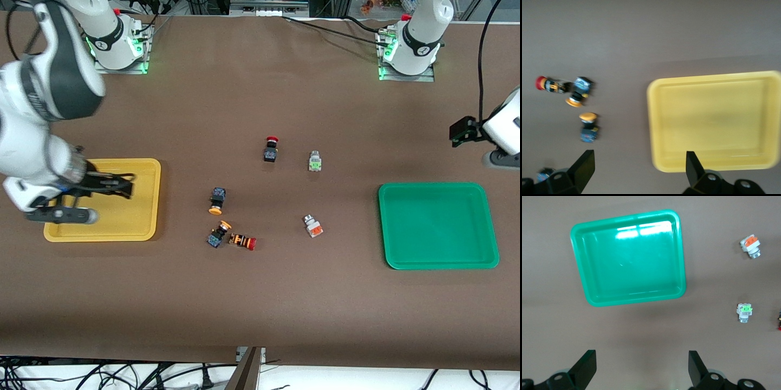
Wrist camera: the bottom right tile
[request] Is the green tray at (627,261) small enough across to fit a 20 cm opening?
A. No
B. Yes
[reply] A
